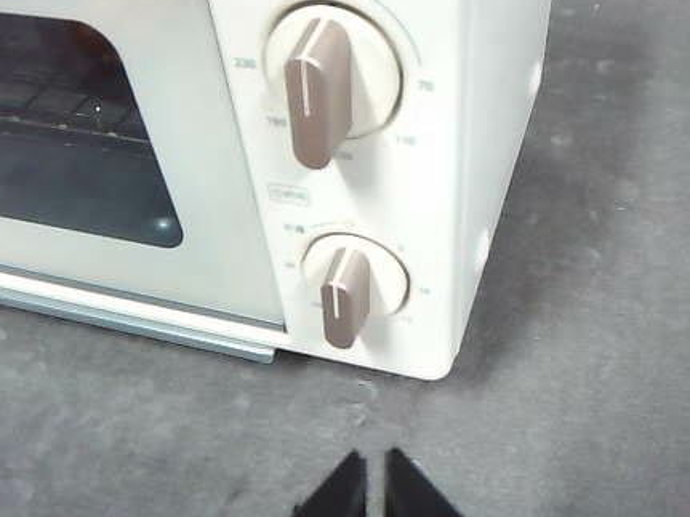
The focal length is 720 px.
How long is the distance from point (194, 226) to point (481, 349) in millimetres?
134

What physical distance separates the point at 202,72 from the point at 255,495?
0.512 feet

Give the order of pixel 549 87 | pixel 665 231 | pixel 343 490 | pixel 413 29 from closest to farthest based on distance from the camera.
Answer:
pixel 343 490
pixel 413 29
pixel 665 231
pixel 549 87

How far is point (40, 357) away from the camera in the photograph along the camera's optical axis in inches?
12.92

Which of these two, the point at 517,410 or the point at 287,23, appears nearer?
the point at 287,23

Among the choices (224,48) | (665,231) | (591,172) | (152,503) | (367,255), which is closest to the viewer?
(224,48)

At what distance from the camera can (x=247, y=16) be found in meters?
0.183

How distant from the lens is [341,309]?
224 mm

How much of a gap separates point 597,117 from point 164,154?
0.282m

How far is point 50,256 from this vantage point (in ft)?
0.996

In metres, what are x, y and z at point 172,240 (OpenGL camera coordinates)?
(-0.063, 0.006, -0.268)

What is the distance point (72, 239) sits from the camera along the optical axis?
28.9 cm

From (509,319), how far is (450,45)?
175mm

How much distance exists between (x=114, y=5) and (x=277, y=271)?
0.097m

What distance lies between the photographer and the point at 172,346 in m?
0.327

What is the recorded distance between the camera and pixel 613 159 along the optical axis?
0.394 meters

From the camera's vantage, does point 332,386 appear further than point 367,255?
Yes

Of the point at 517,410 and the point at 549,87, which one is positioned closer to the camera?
the point at 517,410

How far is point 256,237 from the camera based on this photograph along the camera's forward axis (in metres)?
0.248

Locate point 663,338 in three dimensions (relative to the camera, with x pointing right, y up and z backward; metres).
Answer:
(0.137, -0.035, -0.306)

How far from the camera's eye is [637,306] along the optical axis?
12.58 inches

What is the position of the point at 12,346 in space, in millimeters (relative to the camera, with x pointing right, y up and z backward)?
(-151, -40, -334)

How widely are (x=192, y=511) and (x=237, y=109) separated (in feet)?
0.501
